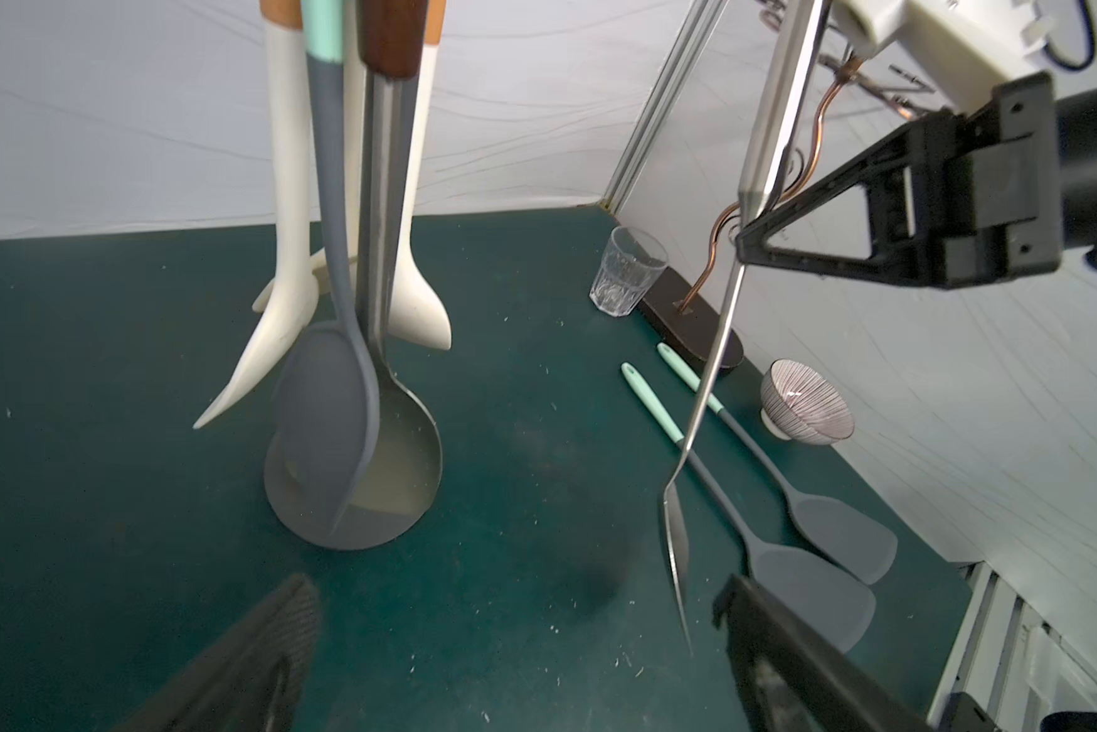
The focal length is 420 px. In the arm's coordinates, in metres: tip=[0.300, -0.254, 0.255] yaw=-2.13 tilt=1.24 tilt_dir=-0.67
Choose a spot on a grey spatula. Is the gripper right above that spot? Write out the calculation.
Grey spatula: pixel (809, 584)
Going straight down, the gripper lands at: (404, 718)
Offset right in the image ≈ 0.345 m
Offset up in the image ≈ 0.096 m
Image right, in the arm's axes = (cos(yaw), sin(yaw)) = (cos(-2.13), sin(-2.13)) = (-0.531, -0.848)
Image up, in the arm's axes = (-sin(yaw), cos(yaw)) = (0.848, -0.531)
Move = offset right · image right + offset up · image up = 0.345 · (-0.531, -0.848) + 0.096 · (0.848, -0.531) = (-0.102, -0.344) m
New position = tip + move = (0.300, -0.254) + (-0.102, -0.344) = (0.198, -0.598) m
Length of the move = √((-0.102)² + (-0.344)²) = 0.359 m
Lined up (within 0.02 m)? 0.359 ≥ 0.02, so no
